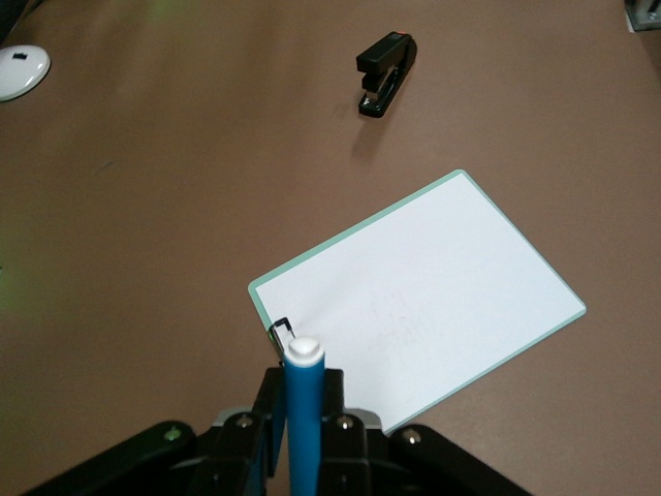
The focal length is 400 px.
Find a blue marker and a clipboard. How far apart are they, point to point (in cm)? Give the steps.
Blue marker: pixel (304, 353), depth: about 14.1 cm
Clipboard: pixel (432, 291), depth: about 44.6 cm
Difference in the image plane: about 12.1 cm
Depth difference = 44.6 - 14.1 = 30.5 cm
Straight-line distance = sqrt(difference in the image plane^2 + depth difference^2) = sqrt(12.1^2 + 30.5^2) = 32.8 cm
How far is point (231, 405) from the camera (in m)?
0.427
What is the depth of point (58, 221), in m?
0.579
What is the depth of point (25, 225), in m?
0.585
